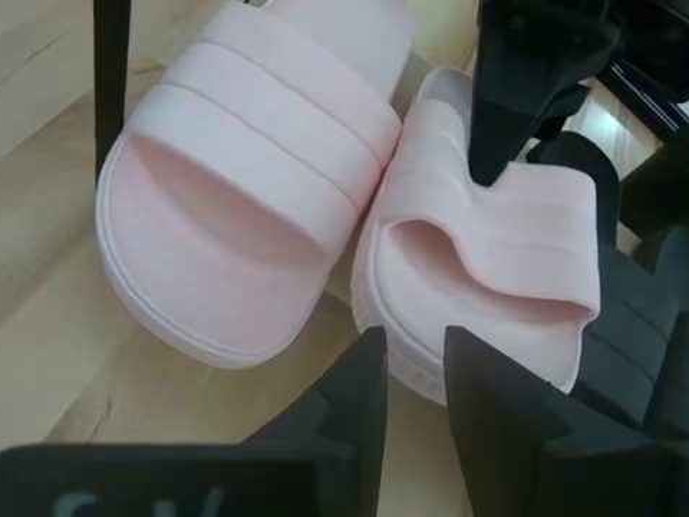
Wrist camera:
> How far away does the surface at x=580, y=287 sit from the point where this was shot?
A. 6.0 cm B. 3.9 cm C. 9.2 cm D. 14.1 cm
D
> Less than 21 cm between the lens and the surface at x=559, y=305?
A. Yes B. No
A
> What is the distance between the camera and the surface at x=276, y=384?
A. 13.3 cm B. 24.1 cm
B
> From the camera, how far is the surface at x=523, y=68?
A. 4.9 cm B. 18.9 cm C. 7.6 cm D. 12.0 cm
B
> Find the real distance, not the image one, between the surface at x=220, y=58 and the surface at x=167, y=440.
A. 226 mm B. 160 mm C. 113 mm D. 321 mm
B
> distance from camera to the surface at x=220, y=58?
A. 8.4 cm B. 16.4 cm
B
